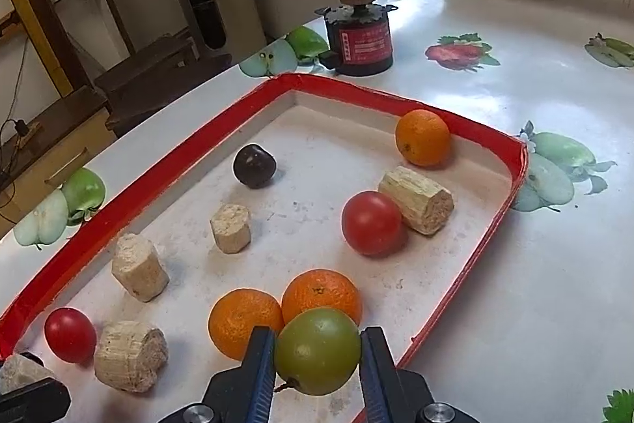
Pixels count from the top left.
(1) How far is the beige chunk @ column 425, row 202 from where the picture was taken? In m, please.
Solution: 0.197
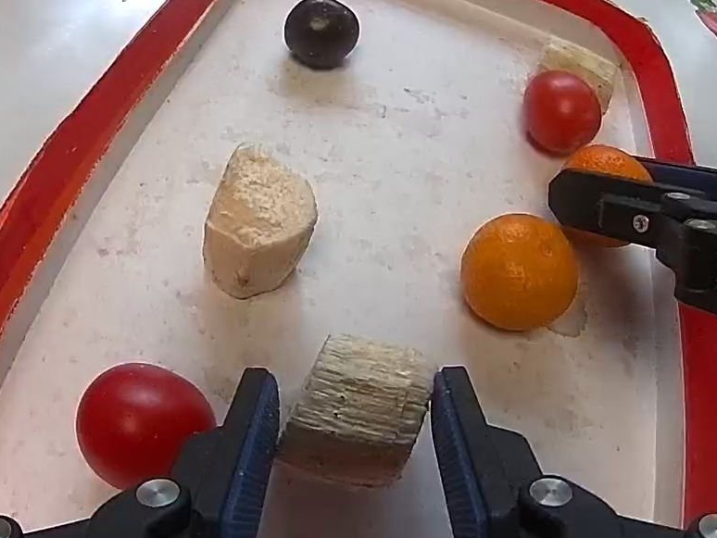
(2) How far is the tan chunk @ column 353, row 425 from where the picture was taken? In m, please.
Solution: 0.113
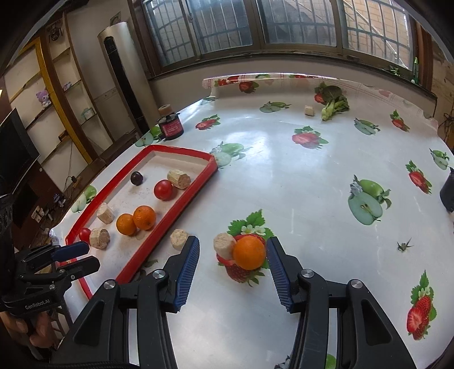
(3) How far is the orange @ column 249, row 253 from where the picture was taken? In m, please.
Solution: 0.168
